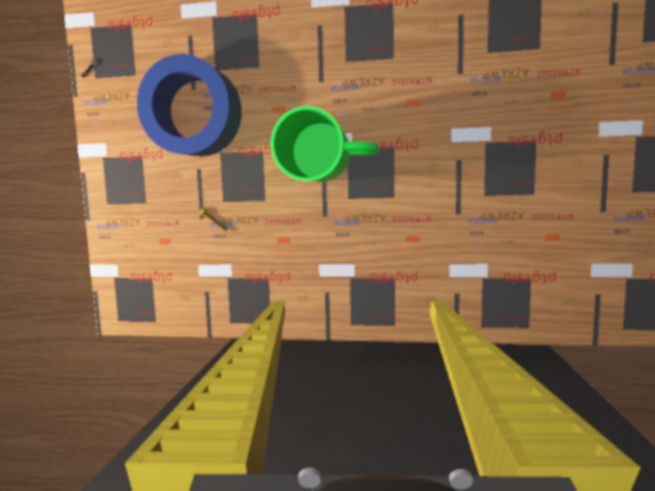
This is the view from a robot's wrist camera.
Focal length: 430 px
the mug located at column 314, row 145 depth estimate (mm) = 534
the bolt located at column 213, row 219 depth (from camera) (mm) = 560
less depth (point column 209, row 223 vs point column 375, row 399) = point column 209, row 223
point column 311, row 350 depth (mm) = 1081
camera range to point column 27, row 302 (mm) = 1392
